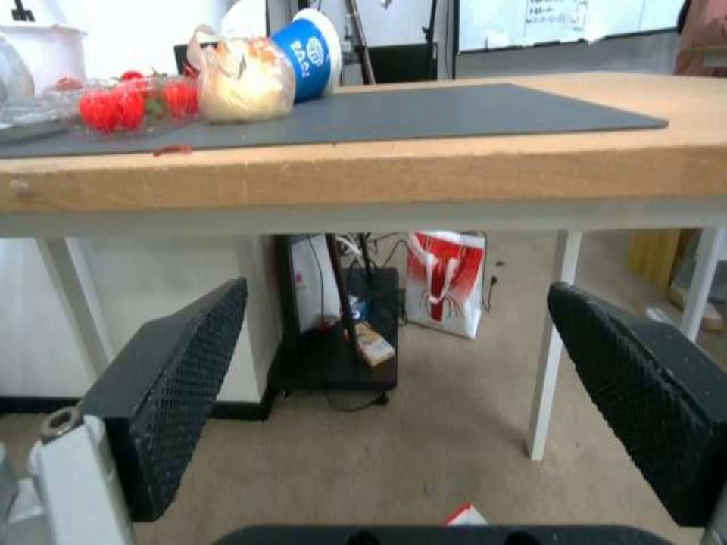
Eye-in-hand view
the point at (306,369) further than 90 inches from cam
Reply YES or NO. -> NO
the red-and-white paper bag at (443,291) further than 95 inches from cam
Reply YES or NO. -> NO
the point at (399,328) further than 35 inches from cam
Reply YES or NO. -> YES
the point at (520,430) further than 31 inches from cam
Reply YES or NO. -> YES
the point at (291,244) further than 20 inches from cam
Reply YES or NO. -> YES
